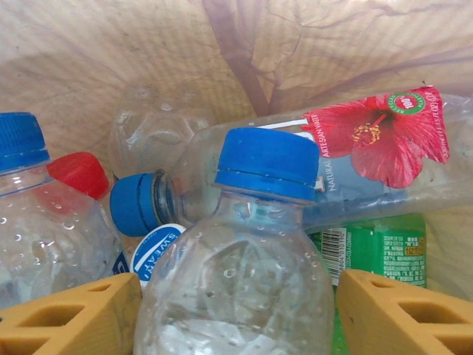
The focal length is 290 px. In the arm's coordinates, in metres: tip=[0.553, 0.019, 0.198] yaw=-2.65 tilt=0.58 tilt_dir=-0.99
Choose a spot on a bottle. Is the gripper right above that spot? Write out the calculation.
Bottle: pixel (240, 286)
Spot straight below the gripper: (239, 286)
Error right in the picture ≈ 0.003 m
Error up in the picture ≈ 0.005 m
Picture right, in the arm's axes = (cos(yaw), sin(yaw)) = (cos(-2.65), sin(-2.65)) = (-0.882, -0.472)
Picture up, in the arm's axes = (-sin(yaw), cos(yaw)) = (0.472, -0.882)
Move = error right · picture right + error up · picture up = 0.003 · (-0.882, -0.472) + 0.005 · (0.472, -0.882) = (0.000, -0.006) m
Target = tip + move = (0.553, 0.019) + (0.000, -0.006) = (0.553, 0.013) m
Distance to move = √(0.000² + (-0.006)²) = 0.006 m
Lined up (within 0.02 m)? 0.006 < 0.02, so yes
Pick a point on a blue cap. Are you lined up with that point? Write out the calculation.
Blue cap: pixel (264, 160)
Spot straight below the gripper: (239, 286)
Error right in the picture ≈ 0.009 m
Error up in the picture ≈ 0.037 m
Picture right, in the arm's axes = (cos(yaw), sin(yaw)) = (cos(-2.65), sin(-2.65)) = (-0.882, -0.472)
Picture up, in the arm's axes = (-sin(yaw), cos(yaw)) = (0.472, -0.882)
Move = error right · picture right + error up · picture up = 0.009 · (-0.882, -0.472) + 0.037 · (0.472, -0.882) = (0.010, -0.037) m
Target = tip + move = (0.553, 0.019) + (0.010, -0.037) = (0.563, -0.018) m
Distance to move = √(0.010² + (-0.037)²) = 0.038 m
Lined up (within 0.02 m)? 0.038 ≥ 0.02, so no
